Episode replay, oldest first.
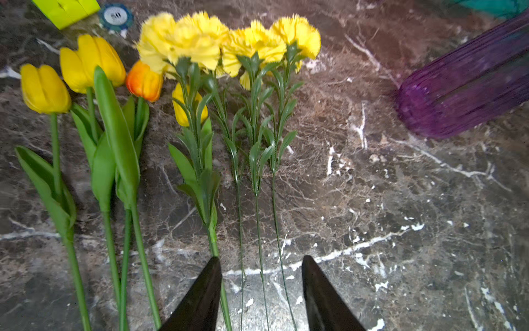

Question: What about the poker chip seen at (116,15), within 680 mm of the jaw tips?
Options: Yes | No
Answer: Yes

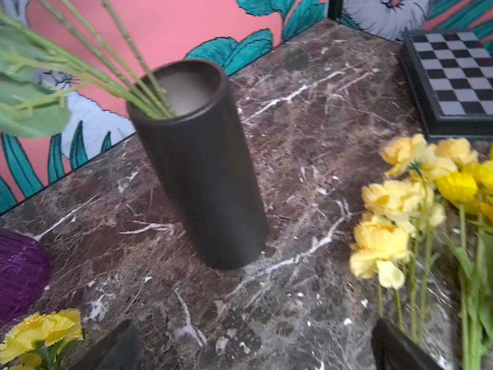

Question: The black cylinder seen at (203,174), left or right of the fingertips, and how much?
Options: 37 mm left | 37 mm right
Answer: 37 mm left

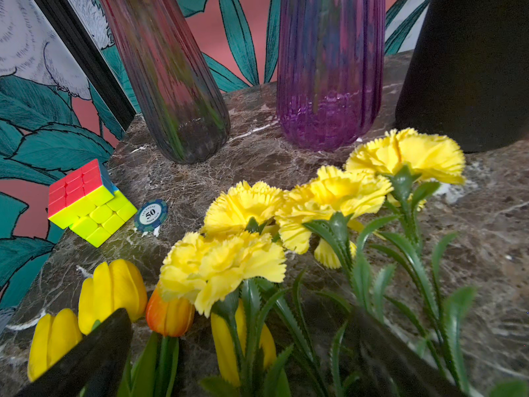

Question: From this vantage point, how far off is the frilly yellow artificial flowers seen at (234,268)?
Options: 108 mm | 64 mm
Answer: 108 mm

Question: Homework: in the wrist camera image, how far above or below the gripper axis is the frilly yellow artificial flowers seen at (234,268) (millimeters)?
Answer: 8 mm up

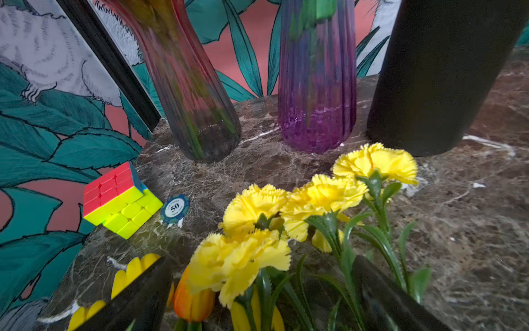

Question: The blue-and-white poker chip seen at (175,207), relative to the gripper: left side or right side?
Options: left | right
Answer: left

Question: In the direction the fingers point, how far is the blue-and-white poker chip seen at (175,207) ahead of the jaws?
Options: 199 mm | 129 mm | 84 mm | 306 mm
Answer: 129 mm

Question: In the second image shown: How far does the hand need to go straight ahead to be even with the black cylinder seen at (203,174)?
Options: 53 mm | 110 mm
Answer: 110 mm

